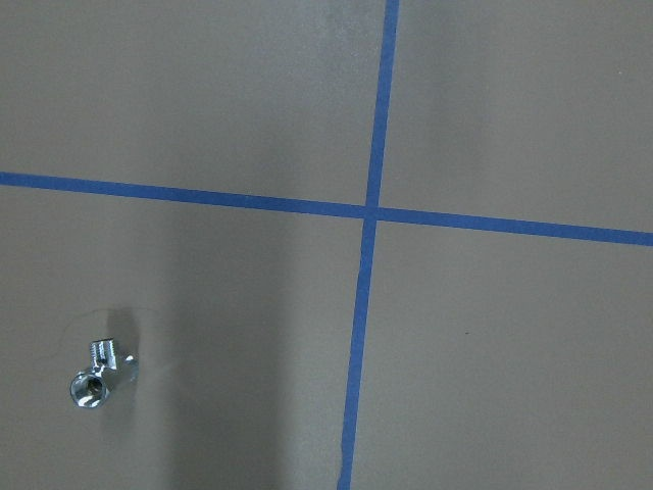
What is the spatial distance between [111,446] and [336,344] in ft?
0.63

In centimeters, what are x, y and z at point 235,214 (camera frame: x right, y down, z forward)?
(-7.1, -2.2, 36.3)

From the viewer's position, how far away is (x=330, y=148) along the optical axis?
1.185 feet

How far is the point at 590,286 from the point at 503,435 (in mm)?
132

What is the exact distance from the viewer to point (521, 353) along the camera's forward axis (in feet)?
1.19

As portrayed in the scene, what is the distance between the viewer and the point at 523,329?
14.21 inches

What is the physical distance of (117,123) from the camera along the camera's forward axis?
1.190ft

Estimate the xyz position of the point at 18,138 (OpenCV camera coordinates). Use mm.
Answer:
(-239, -81, 364)

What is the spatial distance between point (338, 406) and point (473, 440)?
0.353 feet

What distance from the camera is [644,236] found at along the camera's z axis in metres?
0.36

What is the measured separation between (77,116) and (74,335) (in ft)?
0.56

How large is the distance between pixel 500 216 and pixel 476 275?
0.158 ft

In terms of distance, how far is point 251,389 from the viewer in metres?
0.36

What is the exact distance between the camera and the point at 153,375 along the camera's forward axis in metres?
0.36

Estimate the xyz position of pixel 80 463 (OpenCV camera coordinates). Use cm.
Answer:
(-19.2, 17.2, 36.6)

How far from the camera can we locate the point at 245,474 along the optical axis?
36.4 centimetres

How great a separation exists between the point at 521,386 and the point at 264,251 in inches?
8.79

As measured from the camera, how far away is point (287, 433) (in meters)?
0.36
